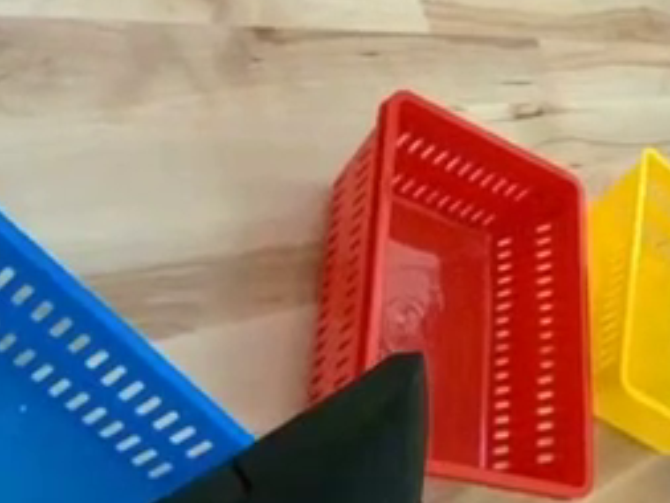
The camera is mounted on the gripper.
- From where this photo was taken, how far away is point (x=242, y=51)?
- 40.3 centimeters
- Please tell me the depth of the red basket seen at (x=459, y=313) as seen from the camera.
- 41.5 centimeters
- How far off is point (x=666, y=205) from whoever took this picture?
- 48.2 centimeters
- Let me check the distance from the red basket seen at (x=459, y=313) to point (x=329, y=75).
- 13.1 centimeters
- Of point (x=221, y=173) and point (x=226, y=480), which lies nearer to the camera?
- point (x=226, y=480)
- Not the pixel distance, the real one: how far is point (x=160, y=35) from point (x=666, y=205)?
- 29.0 centimeters
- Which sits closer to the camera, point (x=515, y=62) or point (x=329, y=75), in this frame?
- point (x=329, y=75)
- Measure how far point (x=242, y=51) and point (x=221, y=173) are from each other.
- 6.3 centimeters
